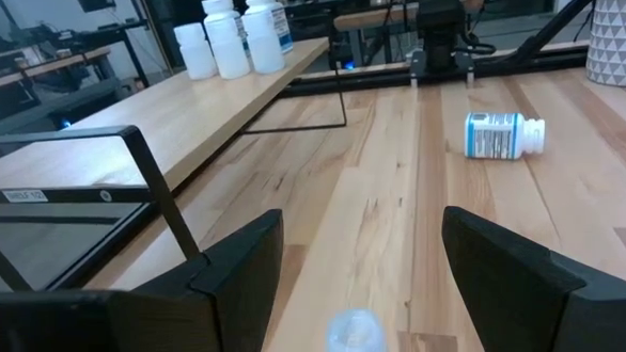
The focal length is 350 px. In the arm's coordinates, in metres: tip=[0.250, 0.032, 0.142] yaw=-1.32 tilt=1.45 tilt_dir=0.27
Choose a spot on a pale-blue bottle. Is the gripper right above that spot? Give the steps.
Pale-blue bottle: at (353, 334)
Spot straight below the gripper: below the image
Gap right in the image ≈ -0.015 m
Gap up in the image ≈ 0.035 m
Image right, in the arm's axes = (cos(yaw), sin(yaw)) = (cos(-1.32), sin(-1.32)) = (0.248, -0.969)
Image up, in the arm's axes = (-sin(yaw), cos(yaw)) = (0.969, 0.248)
Move = gap right × image right + gap up × image up = -0.015 × (0.248, -0.969) + 0.035 × (0.969, 0.248) = (0.030, 0.023) m
Target = tip + move = (0.250, 0.032) + (0.030, 0.023) = (0.280, 0.055) m
Distance to move = √(0.030² + 0.023²) = 0.038 m
Lined up (within 0.02 m)? 0.038 ≥ 0.02, so no
